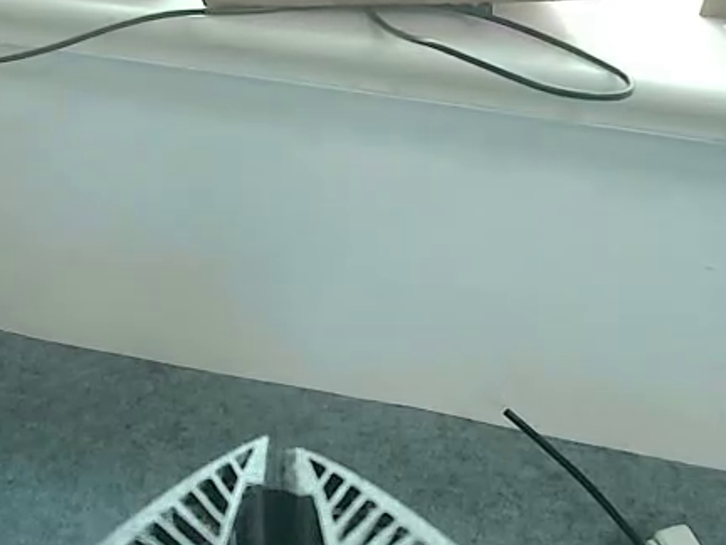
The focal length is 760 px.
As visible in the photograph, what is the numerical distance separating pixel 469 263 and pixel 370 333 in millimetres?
89

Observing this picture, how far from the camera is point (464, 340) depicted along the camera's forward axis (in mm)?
480

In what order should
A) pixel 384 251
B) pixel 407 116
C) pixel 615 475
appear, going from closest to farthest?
pixel 407 116 < pixel 384 251 < pixel 615 475

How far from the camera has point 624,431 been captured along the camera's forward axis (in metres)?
0.504

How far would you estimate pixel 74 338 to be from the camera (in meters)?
0.555

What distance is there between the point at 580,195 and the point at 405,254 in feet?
0.339

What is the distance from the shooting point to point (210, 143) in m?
0.418

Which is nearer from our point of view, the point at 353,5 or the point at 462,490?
the point at 353,5

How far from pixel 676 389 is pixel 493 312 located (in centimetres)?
12.4

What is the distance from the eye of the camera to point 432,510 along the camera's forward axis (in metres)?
0.469

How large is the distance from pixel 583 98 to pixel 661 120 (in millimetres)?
39

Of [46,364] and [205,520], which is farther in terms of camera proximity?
[46,364]

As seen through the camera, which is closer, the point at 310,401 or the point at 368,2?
the point at 368,2

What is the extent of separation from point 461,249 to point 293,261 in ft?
0.340

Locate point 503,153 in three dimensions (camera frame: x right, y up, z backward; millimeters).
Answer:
(71, 60, -388)

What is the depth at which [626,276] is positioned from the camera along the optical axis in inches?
16.66

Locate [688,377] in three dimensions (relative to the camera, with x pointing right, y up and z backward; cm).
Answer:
(19.6, -6.4, -46.2)

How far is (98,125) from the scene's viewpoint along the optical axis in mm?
425

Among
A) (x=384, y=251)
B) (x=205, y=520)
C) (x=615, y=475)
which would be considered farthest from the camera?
(x=615, y=475)

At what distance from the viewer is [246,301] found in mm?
495

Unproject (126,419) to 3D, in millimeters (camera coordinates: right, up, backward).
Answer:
(-162, -101, -510)

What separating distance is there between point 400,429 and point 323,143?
0.704 feet

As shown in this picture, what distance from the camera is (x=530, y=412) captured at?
0.510 meters
